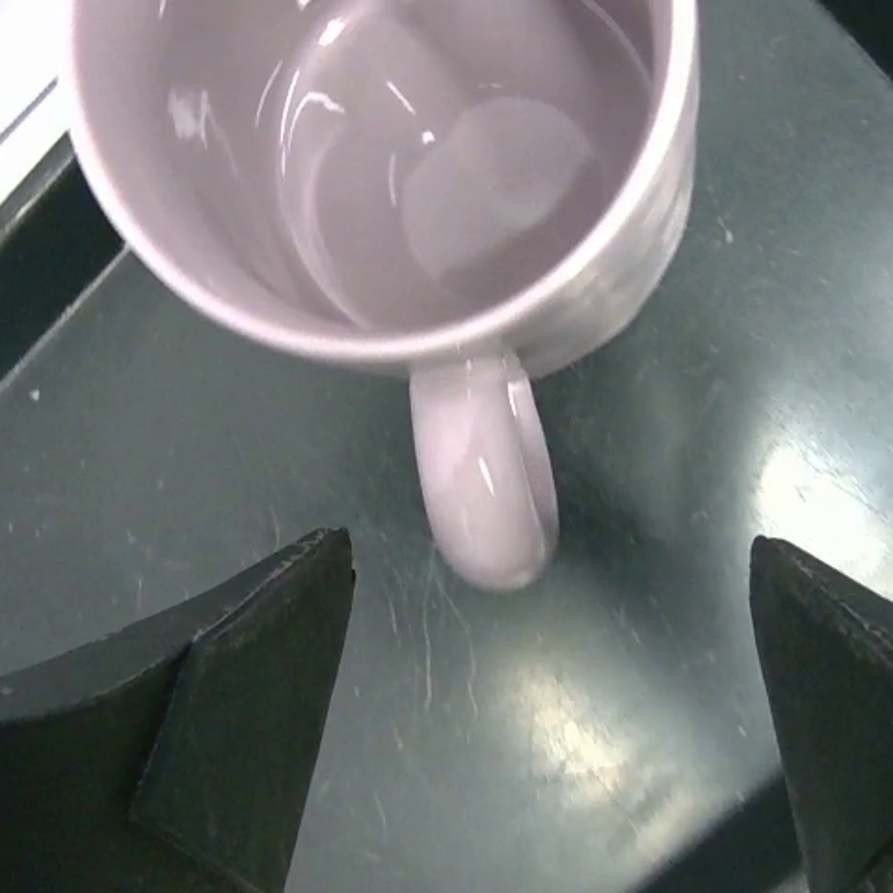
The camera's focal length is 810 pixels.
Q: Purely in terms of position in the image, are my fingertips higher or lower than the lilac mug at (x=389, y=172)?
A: lower
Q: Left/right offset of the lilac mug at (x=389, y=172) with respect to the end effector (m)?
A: left: 0.038 m
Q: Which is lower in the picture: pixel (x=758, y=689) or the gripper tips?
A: pixel (x=758, y=689)
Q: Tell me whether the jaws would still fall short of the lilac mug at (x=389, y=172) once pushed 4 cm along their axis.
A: yep
